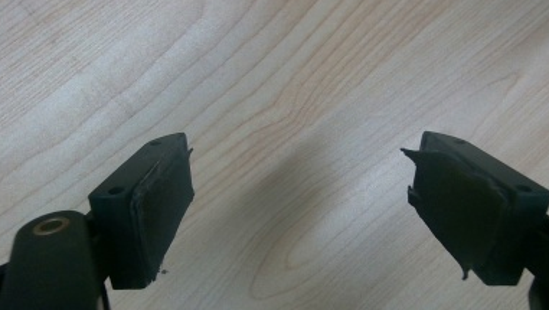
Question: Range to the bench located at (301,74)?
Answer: Maybe 0.152 m.

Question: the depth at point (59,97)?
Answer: That's 0.145 m.

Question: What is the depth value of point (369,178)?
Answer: The depth is 0.152 m.

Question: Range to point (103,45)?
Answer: Estimated at 0.147 m.

